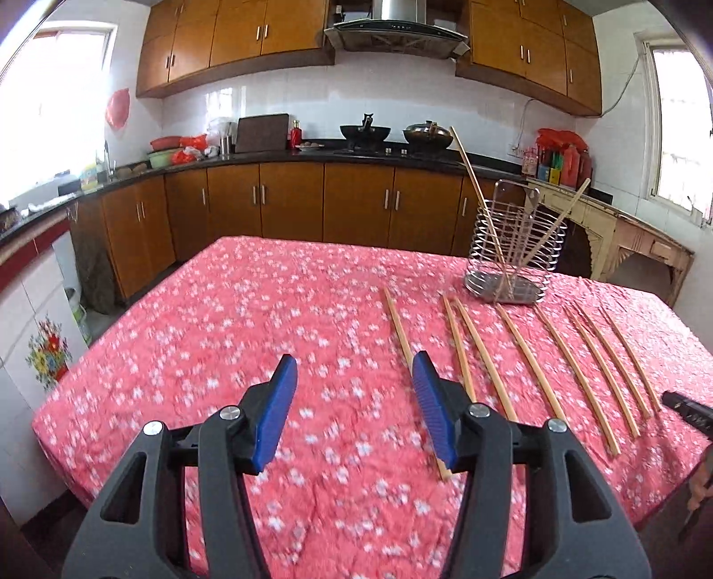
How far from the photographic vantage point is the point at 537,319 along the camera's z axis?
32.7 centimetres

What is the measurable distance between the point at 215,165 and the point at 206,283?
4.579ft

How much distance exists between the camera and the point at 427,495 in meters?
0.139

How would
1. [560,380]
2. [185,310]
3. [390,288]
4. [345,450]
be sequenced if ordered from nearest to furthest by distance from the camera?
[345,450]
[560,380]
[185,310]
[390,288]

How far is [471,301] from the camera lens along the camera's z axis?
359mm

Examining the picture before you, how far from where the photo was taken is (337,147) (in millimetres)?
1767

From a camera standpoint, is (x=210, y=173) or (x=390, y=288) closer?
(x=390, y=288)

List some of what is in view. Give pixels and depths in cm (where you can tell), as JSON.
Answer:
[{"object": "red floral tablecloth", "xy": [250, 321], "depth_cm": 29.1}, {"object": "wire utensil holder", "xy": [517, 250]}]

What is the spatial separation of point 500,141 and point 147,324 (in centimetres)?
222.7

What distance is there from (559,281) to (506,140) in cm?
176.0

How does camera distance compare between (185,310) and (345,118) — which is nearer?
(185,310)

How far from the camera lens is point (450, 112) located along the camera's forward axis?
5.188ft

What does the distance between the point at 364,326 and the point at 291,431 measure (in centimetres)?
14.7

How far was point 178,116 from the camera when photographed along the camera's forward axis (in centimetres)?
166.5

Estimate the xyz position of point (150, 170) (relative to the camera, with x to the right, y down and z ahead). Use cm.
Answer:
(-143.0, -82.8, 138.2)

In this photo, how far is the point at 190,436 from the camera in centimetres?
6.5

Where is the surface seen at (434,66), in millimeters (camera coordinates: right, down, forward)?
(561, -1590, 1419)

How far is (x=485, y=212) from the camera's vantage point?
33.3 cm
